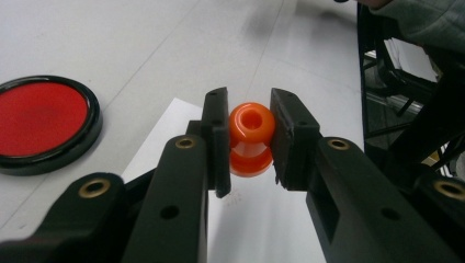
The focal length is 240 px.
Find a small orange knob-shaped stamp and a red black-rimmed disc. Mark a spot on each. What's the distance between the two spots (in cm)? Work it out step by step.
Small orange knob-shaped stamp: at (250, 117), depth ≈ 9.5 cm
Red black-rimmed disc: at (50, 116), depth ≈ 14.4 cm
Gap across the image ≈ 11.8 cm
Depth gap = 14.4 - 9.5 = 4.9 cm
Straight-line distance = sqrt(gap across the image^2 + depth gap^2) = sqrt(11.8^2 + 4.9^2) = 12.8 cm
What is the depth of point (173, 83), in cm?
19.6
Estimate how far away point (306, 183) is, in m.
0.083
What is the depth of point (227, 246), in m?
0.135
